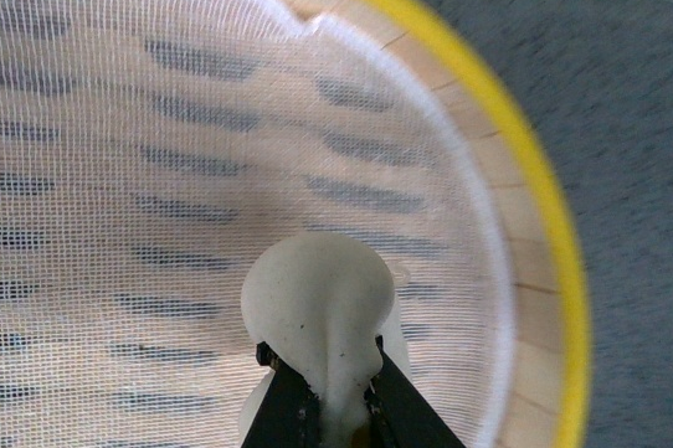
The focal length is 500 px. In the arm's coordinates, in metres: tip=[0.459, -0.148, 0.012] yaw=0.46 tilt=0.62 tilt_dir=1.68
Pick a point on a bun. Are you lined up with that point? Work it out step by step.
Bun: at (317, 295)
Spot straight below the gripper: (329, 336)
Error right in the image: about -0.009 m
Error up in the image: about 0.009 m
Image right, in the arm's axes = (cos(yaw), sin(yaw)) = (cos(0.46), sin(0.46)) = (0.896, 0.444)
Image up, in the arm's axes = (-sin(yaw), cos(yaw)) = (-0.444, 0.896)
Move = error right * image right + error up * image up = -0.009 * (0.896, 0.444) + 0.009 * (-0.444, 0.896) = (-0.012, 0.004) m
Goal = tip + move = (0.459, -0.148) + (-0.012, 0.004) = (0.447, -0.144) m
Length of the move = sqrt((-0.012)^2 + 0.004^2) = 0.013 m
Lined up (within 0.02 m)? 0.013 < 0.02, so yes
